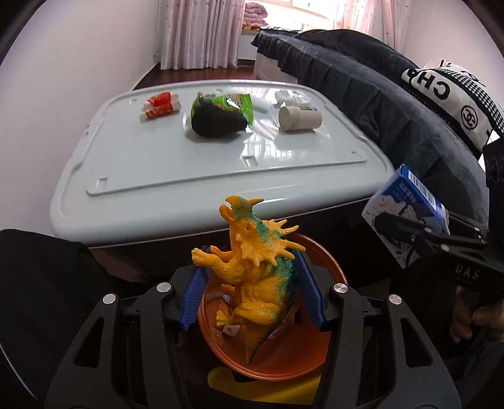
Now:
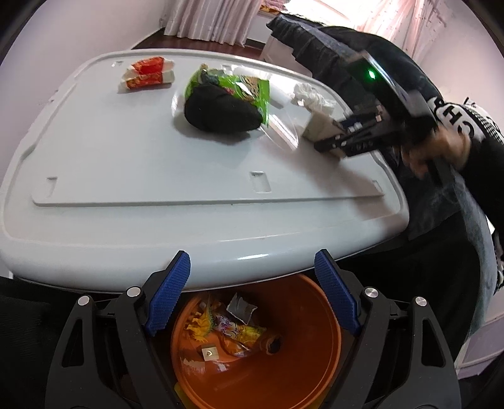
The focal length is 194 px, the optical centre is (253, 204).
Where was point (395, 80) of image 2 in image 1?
[367, 64]
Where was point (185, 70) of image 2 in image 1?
[187, 98]
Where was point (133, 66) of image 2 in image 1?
[148, 101]
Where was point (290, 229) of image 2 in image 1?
[276, 187]
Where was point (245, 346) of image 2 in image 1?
hidden
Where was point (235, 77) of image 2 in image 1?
[223, 96]
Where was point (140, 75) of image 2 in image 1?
[155, 107]
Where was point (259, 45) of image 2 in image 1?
[250, 62]
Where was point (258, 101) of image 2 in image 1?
[242, 110]
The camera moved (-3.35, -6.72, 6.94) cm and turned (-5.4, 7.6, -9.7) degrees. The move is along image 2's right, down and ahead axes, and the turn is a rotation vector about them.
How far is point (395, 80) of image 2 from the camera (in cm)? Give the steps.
Match in image 1: (367, 64)
Lens distortion: too large to triangulate
Estimated depth ≈ 44.8 cm
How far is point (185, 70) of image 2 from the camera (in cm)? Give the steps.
Match in image 1: (187, 98)
Lens distortion: too large to triangulate
Estimated depth ≈ 27.1 cm
